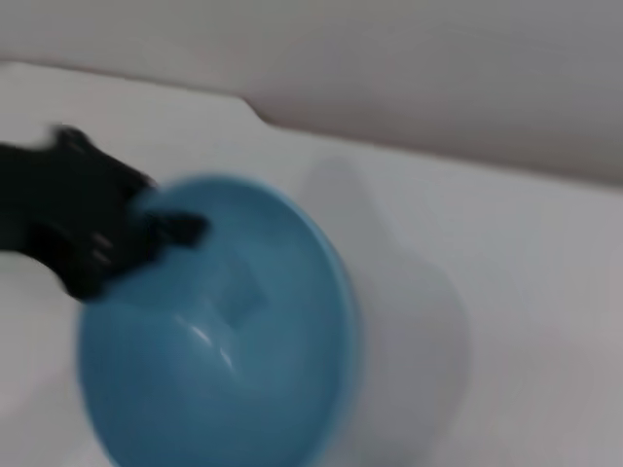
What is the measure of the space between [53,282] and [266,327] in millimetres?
222

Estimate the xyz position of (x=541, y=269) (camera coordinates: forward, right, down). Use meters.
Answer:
(0.353, 0.133, 0.020)

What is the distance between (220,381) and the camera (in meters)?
0.344

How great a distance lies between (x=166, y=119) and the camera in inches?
22.01

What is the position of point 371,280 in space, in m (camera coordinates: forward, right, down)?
(0.387, 0.035, 0.030)

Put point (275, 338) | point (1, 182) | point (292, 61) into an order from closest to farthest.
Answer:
1. point (1, 182)
2. point (275, 338)
3. point (292, 61)

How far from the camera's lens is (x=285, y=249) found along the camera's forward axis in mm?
337

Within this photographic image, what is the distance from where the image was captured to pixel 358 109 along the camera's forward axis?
0.470 meters

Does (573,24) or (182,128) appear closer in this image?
(573,24)

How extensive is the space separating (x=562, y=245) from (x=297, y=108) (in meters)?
0.251

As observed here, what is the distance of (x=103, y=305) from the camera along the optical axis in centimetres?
34.2

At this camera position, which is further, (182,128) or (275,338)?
(182,128)

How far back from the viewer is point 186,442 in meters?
0.325

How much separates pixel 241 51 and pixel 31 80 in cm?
34.0

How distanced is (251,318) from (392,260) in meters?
0.103

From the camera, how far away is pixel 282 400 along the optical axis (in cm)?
32.6

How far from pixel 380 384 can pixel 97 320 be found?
0.547 feet

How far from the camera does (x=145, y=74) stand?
0.583 meters

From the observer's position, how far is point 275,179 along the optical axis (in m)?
0.468

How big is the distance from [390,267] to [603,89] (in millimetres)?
163

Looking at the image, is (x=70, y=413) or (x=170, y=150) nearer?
(x=70, y=413)

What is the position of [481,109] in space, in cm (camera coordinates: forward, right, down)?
(40.5, 11.1, -8.6)

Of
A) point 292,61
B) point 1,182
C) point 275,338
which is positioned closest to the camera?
point 1,182
